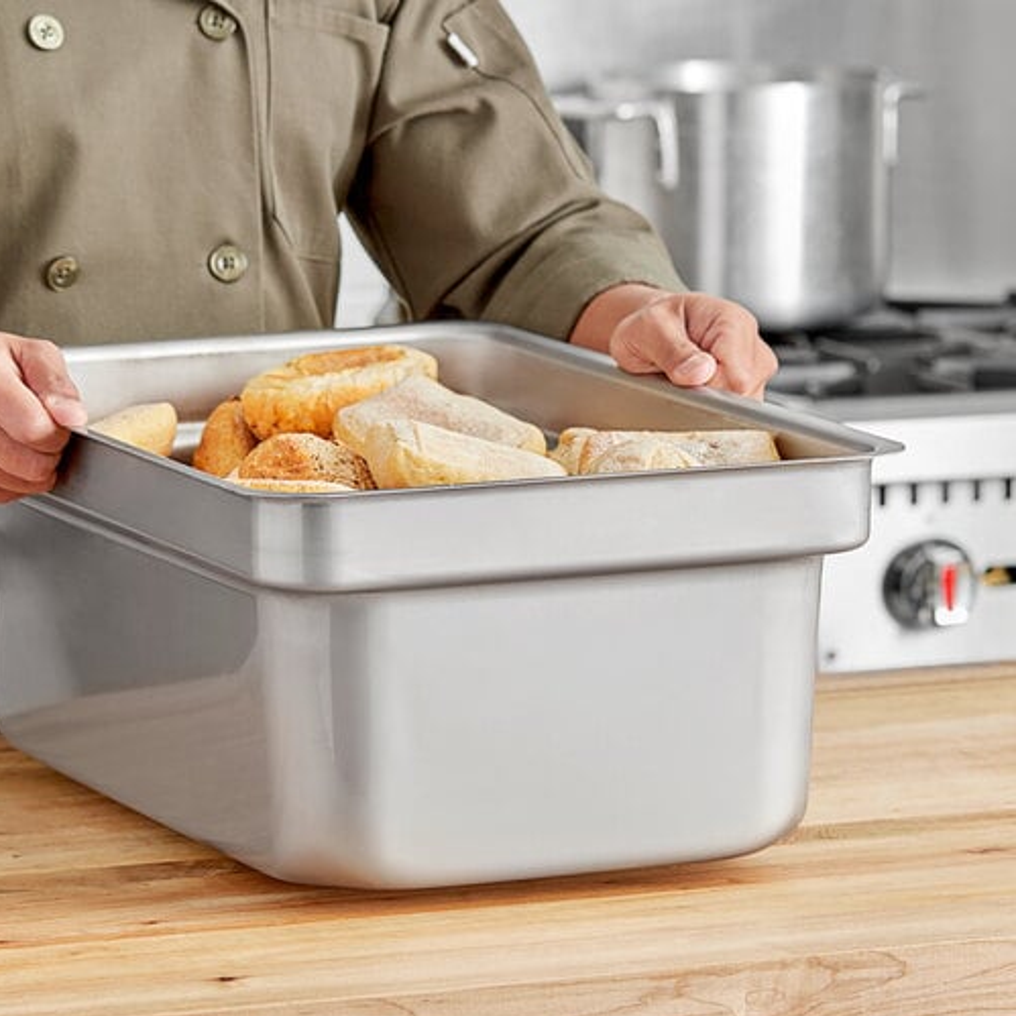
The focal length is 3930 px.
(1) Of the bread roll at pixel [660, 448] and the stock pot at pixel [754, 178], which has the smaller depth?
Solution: bread roll
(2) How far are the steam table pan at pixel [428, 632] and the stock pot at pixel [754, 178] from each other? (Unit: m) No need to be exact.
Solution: 1.6
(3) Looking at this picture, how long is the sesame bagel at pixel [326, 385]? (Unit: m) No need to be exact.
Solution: 0.1
